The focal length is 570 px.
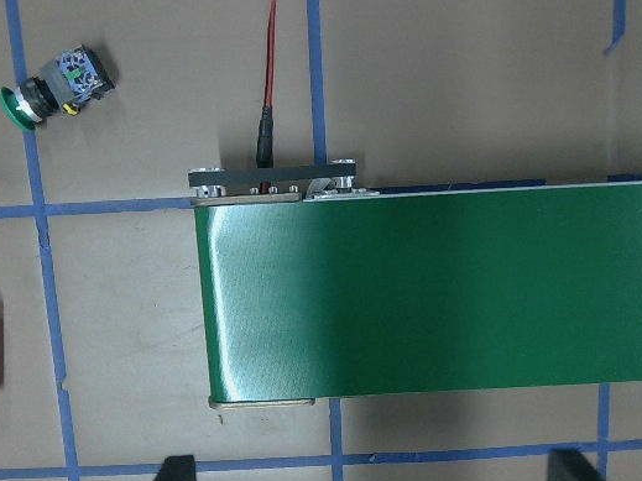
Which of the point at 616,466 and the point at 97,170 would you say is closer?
the point at 97,170

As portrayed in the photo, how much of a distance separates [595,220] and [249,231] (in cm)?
24.9

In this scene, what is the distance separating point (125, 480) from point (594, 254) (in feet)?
1.453

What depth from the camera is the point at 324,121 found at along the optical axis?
0.474 m

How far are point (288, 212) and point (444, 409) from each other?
23.7cm

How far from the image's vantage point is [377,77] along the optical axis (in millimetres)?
470

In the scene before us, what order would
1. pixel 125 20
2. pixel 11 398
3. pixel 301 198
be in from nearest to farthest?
pixel 301 198
pixel 125 20
pixel 11 398

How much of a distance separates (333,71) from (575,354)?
289 millimetres

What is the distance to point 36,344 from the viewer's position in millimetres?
502

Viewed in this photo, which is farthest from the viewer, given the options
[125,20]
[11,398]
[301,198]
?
[11,398]

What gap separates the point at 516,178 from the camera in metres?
0.480

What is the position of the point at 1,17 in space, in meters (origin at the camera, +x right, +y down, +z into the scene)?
(-0.257, -0.179, 0.467)

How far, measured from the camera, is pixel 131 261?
0.491 m

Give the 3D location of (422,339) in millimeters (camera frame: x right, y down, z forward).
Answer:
(75, 73, 423)

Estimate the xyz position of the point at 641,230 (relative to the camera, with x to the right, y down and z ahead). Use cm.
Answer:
(23.1, -0.7, 41.3)

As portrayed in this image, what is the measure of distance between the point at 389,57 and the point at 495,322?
0.226m

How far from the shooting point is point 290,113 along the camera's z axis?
474 mm

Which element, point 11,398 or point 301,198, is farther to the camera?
point 11,398

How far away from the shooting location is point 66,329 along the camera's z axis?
50.0 cm

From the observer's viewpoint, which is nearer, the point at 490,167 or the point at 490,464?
the point at 490,167

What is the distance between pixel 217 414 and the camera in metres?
0.508

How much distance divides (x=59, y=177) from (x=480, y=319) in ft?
1.180

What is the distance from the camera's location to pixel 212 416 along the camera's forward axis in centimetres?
50.9
